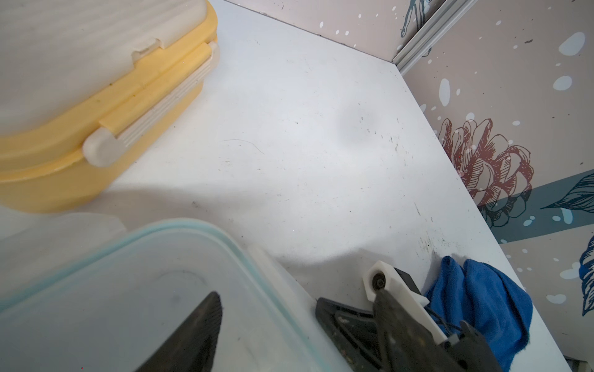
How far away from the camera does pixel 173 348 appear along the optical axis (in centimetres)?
6.4

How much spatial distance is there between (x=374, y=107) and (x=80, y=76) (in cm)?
42.0

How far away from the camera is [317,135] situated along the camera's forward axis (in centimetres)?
29.8

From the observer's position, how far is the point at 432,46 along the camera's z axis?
0.563 m

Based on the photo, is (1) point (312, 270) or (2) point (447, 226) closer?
(1) point (312, 270)

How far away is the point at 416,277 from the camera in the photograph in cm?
27.5

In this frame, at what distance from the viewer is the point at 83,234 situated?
141mm

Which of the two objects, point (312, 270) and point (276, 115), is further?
point (276, 115)

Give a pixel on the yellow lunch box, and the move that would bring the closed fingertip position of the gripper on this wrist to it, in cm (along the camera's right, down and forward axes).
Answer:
(96, 96), offset (-10.2, -9.1, 1.0)

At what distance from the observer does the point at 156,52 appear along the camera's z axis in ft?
0.427

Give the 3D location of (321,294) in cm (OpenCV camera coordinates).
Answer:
(2.5, 10.2, 20.2)

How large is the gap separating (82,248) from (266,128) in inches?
7.49

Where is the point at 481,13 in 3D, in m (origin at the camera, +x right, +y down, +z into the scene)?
(0.424, -0.359, 0.474)

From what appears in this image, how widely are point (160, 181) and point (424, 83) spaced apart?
68.3 cm

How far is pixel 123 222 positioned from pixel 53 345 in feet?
0.227

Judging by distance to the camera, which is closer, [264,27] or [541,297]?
[264,27]

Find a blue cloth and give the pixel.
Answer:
(482, 305)

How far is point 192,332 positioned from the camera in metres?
0.070

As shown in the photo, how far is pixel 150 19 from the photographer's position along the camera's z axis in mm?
131
